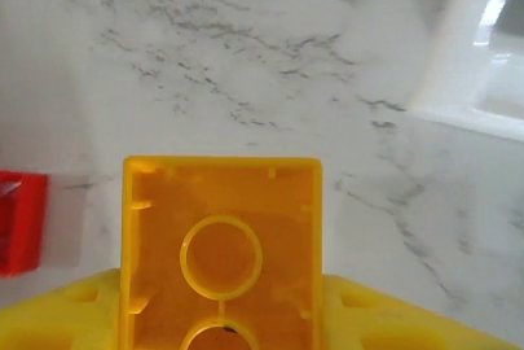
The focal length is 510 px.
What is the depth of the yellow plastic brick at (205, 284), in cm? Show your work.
Actual span ≈ 3.1 cm
Endpoints: (120, 284), (319, 286)
Span in the image = √((319 - 120)² + (286 - 284)²) = 199 px
Depth = focal length · actual span / span in the image = 510 · 3.1 / 199 = 7.9 cm
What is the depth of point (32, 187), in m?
0.163
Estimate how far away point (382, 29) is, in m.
0.172
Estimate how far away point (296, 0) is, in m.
0.178
